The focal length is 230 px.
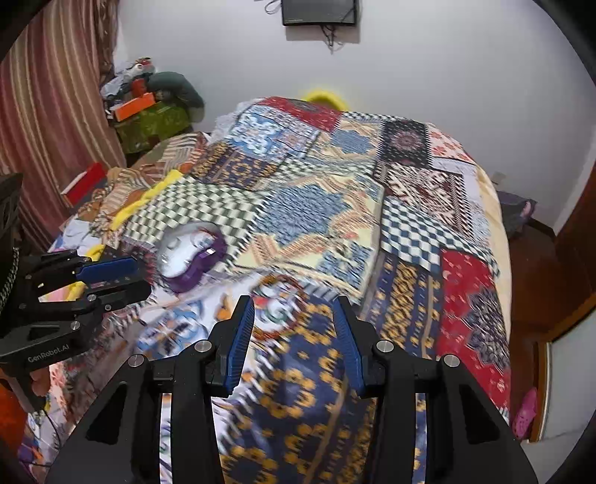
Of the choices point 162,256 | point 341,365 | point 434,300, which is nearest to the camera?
point 341,365

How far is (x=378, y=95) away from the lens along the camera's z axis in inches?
39.87

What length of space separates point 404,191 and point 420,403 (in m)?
0.343

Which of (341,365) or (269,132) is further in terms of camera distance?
(269,132)

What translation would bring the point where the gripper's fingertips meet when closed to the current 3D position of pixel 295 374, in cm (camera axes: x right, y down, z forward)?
(0.3, 6.3, 3.0)

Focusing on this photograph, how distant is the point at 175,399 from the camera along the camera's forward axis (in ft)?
0.165

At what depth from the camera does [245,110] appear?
0.560m

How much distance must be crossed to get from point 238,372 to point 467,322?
244mm

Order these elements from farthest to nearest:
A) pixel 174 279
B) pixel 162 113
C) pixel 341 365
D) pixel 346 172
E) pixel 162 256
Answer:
1. pixel 162 113
2. pixel 346 172
3. pixel 162 256
4. pixel 174 279
5. pixel 341 365

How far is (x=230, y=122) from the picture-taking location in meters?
0.547

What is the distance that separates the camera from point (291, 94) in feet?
3.880

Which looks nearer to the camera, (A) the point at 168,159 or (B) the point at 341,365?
(B) the point at 341,365

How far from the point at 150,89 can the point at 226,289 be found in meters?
1.575

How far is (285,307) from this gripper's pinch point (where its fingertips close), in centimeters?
8.0

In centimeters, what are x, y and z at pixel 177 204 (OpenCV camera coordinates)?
(-19.6, -7.4, 36.5)

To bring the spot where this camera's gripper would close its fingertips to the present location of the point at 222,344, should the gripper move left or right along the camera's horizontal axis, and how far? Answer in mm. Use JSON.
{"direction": "left", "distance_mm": 27}

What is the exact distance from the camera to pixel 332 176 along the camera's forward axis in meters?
0.381

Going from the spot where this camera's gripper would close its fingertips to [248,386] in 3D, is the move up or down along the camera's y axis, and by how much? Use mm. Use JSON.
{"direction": "down", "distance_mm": 72}

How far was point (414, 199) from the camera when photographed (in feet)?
1.192

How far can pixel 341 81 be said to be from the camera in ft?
3.372

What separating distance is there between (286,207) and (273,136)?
29.4 cm

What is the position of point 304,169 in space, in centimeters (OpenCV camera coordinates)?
(3.0, -16.5, 47.9)

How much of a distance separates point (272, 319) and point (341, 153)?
48.3 centimetres

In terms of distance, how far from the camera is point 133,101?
0.970 meters

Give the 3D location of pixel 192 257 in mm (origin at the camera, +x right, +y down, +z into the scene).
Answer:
(-116, 13, 256)

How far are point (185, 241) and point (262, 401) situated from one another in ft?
0.766

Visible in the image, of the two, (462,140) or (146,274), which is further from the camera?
(462,140)
